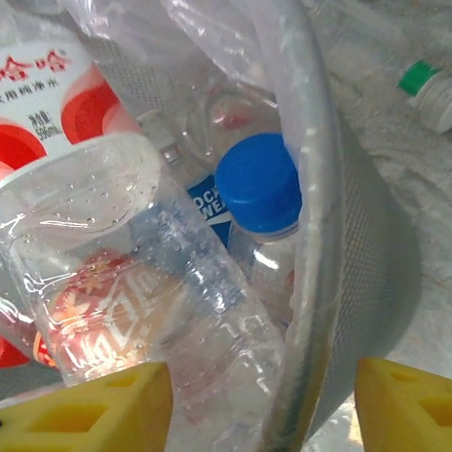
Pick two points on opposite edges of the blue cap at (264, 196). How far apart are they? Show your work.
Physical span ≈ 3.3 cm
Opposite edges: (241, 142), (279, 231)
Span in the image = √((279 - 241)² + (231 - 142)²) = 97 px
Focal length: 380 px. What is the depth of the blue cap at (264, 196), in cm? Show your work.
Distance from the camera = focal length · physical span / span in the image = 380 · 3.3 / 97 = 12.9 cm
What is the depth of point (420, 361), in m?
0.311
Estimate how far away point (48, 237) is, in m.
0.117
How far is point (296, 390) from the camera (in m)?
0.076
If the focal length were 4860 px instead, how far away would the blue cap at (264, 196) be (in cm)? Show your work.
Distance from the camera = focal length · physical span / span in the image = 4860 · 3.3 / 97 = 165.3 cm
